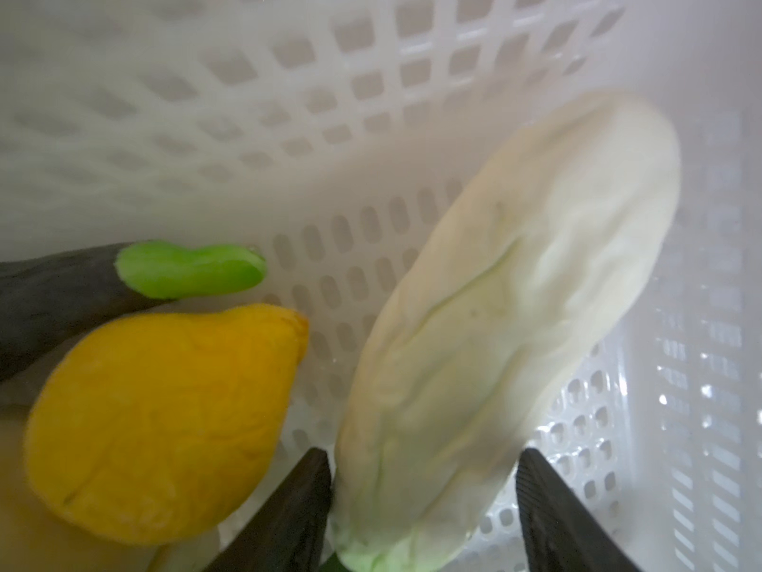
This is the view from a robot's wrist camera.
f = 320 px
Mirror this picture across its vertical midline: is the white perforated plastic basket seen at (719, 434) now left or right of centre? left
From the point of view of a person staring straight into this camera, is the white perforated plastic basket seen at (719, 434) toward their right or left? left
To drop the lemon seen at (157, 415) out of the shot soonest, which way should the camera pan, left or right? right
